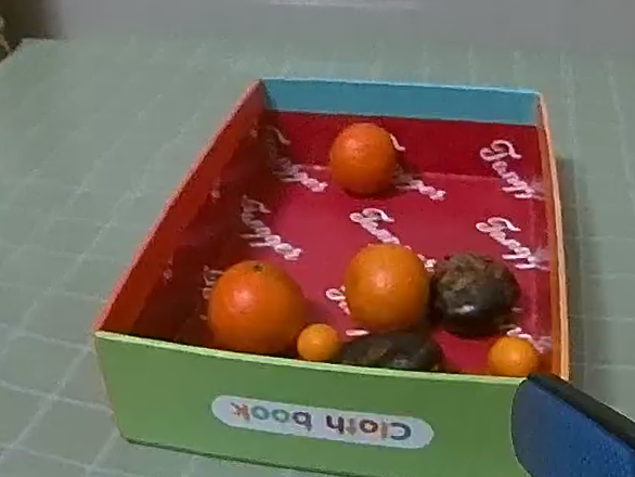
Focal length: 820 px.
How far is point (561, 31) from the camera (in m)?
0.659
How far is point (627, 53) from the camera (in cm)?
63.9
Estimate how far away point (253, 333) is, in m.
0.336
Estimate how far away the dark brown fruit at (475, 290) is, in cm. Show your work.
Real size ≈ 3.7 cm
Opposite edges: (473, 336), (477, 254)
Size in pixels = sqrt((477 - 473)^2 + (336 - 254)^2) = 82 px
Depth = focal length * real size / size in pixels = 820 * 3.7 / 82 = 37.0 cm
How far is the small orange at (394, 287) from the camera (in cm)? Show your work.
Real size ≈ 3.6 cm
Opposite edges: (344, 287), (428, 287)
Size in pixels = 428 - 344 = 84 px
Depth = focal length * real size / size in pixels = 820 * 3.6 / 84 = 35.1 cm
